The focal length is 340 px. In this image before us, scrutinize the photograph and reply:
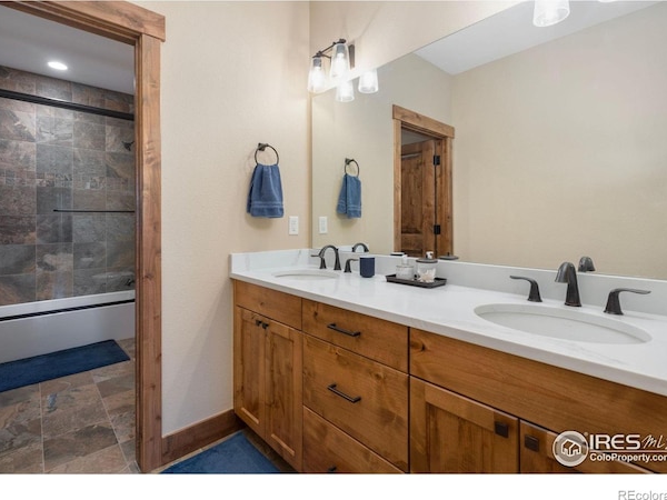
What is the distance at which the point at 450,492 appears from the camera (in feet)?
2.39

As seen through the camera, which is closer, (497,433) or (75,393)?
(497,433)

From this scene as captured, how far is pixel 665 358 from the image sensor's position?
670 mm

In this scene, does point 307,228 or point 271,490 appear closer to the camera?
point 271,490

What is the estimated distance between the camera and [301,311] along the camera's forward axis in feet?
4.54

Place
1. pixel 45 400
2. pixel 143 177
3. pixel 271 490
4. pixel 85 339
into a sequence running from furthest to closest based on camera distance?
pixel 85 339, pixel 45 400, pixel 143 177, pixel 271 490

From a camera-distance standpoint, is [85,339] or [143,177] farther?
[85,339]

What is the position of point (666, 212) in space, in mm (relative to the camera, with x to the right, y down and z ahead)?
(1004, -112, 1018)

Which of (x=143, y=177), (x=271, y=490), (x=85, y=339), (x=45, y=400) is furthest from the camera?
(x=85, y=339)

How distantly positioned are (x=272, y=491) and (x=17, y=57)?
3742mm

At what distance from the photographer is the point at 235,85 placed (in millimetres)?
1832

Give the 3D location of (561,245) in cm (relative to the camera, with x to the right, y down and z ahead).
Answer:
(82, -2, 122)

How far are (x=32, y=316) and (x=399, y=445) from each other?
3335 millimetres

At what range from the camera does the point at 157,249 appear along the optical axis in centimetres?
157

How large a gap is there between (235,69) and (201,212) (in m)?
0.81

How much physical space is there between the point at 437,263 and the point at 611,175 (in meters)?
0.70

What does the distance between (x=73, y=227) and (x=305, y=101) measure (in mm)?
2733

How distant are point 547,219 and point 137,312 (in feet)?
5.87

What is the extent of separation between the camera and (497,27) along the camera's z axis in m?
1.37

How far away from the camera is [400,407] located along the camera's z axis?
100 centimetres

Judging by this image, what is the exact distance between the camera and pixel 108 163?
348cm

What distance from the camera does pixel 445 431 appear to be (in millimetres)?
899

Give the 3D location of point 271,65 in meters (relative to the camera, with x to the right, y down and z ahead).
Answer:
(-0.36, -1.09, 1.99)
